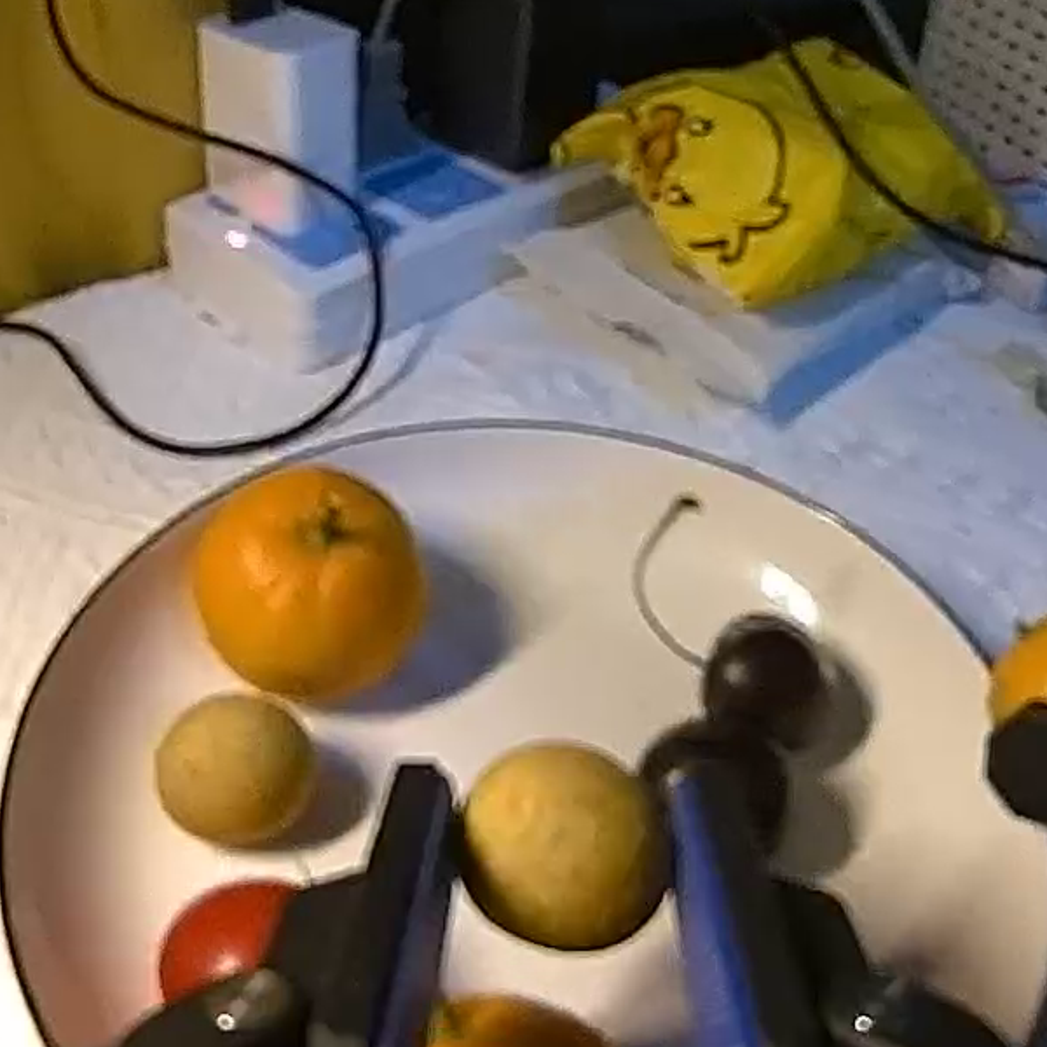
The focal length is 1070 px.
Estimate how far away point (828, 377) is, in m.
0.30
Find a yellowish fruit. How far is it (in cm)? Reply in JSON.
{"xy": [566, 845], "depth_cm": 10.9}
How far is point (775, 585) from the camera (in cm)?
21.9
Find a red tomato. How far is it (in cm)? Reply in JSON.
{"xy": [227, 923], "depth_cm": 13.5}
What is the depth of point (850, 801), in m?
0.19
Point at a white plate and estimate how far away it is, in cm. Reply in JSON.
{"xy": [527, 522], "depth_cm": 22.8}
